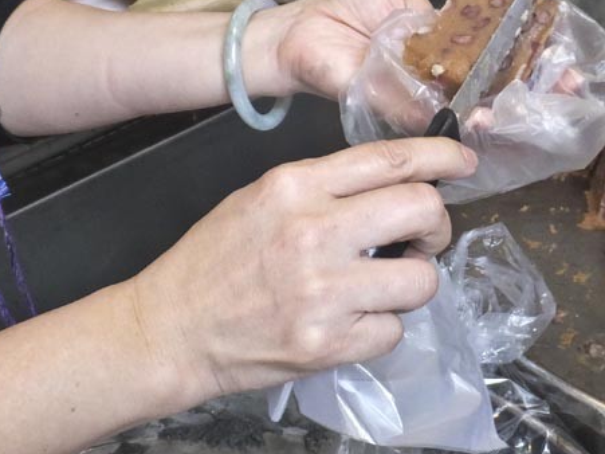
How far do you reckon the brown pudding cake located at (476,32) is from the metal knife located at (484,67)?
Around 2.4 cm, point to point.
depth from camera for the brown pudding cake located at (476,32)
About 69.4 cm.
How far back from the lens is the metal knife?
Around 68.1 cm.
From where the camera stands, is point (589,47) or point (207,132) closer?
Point (589,47) is closer.
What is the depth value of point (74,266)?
Point (74,266) sits about 92.4 cm away.
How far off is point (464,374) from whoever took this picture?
It's roughly 67.8 cm from the lens.
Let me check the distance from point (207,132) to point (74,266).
My estimate is 13.7 cm.
